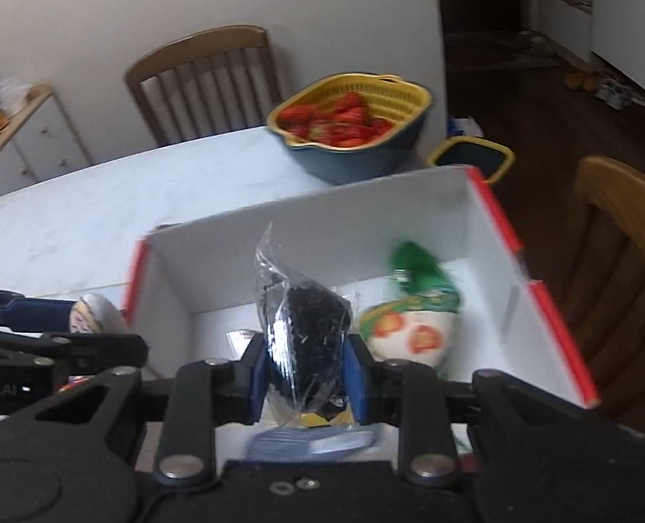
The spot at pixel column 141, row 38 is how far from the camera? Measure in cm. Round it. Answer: 110 cm.
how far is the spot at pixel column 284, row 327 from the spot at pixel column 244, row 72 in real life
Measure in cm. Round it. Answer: 121 cm.
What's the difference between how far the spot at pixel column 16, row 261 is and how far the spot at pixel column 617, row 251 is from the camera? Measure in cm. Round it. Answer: 10 cm.
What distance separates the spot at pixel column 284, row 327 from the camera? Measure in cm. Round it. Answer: 14 cm.
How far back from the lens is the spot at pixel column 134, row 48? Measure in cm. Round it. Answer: 112 cm.
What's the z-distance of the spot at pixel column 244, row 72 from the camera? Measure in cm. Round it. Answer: 118 cm.
